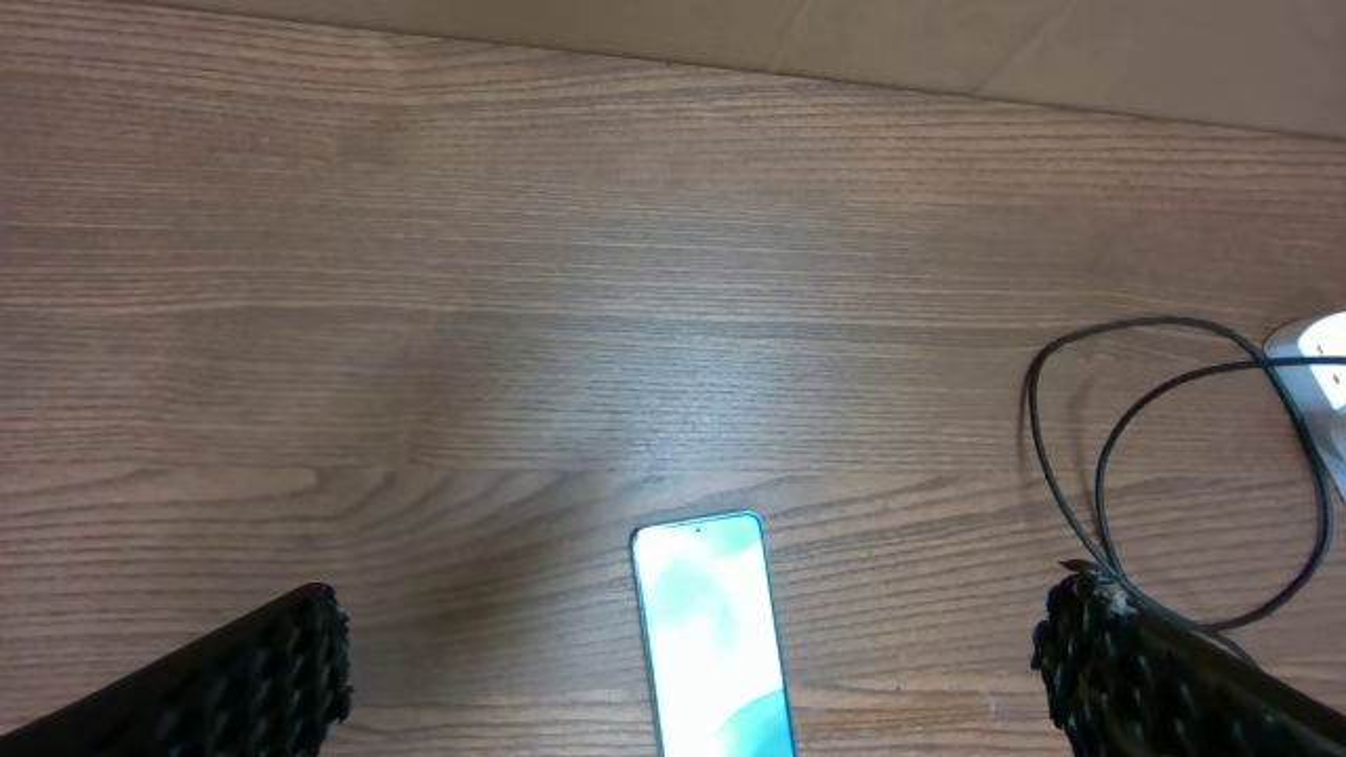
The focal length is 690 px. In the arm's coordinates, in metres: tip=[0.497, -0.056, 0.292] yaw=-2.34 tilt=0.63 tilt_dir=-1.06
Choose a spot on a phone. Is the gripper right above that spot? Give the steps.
Phone: pixel (703, 570)
Where the gripper would land: (563, 512)
Gap right in the picture: about 0.079 m
Gap up in the picture: about -0.032 m
Picture right, in the arm's axes = (cos(yaw), sin(yaw)) = (cos(-2.34), sin(-2.34)) = (-0.696, -0.718)
Picture up, in the arm's axes = (-sin(yaw), cos(yaw)) = (0.718, -0.696)
Move = gap right * picture right + gap up * picture up = 0.079 * (-0.696, -0.718) + (-0.032) * (0.718, -0.696) = (-0.078, -0.034) m
Target = tip + move = (0.497, -0.056) + (-0.078, -0.034) = (0.419, -0.090) m
Length of the move = sqrt((-0.078)^2 + (-0.034)^2) = 0.085 m
Lined up (within 0.02 m)? 0.085 >= 0.02, so no
